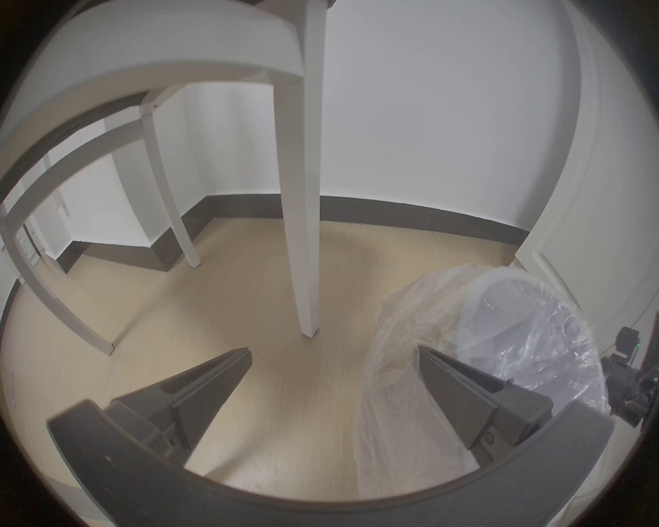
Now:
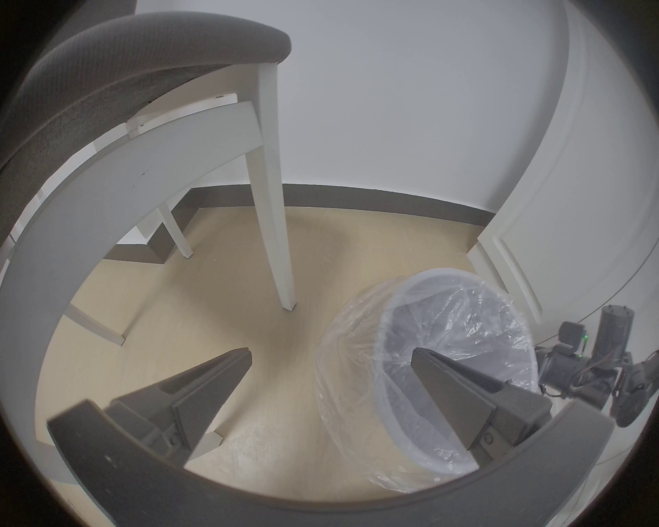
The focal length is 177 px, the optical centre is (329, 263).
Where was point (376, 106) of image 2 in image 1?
[407, 112]
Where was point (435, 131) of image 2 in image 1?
[466, 140]
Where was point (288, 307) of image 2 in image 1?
[308, 333]
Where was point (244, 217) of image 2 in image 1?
[262, 229]
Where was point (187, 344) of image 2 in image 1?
[181, 367]
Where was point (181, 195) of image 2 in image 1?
[194, 201]
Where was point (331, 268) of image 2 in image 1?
[360, 288]
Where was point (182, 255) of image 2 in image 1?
[189, 265]
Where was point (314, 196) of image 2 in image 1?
[339, 209]
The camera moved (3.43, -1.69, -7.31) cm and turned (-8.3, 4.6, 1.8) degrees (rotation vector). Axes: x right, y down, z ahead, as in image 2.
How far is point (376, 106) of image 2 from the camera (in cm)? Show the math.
Match in image 1: (407, 112)
Lens distortion: too large to triangulate
Depth ~ 38.2 cm
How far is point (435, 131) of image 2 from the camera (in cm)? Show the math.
Match in image 1: (466, 140)
Lens distortion: too large to triangulate
Depth ~ 42.3 cm
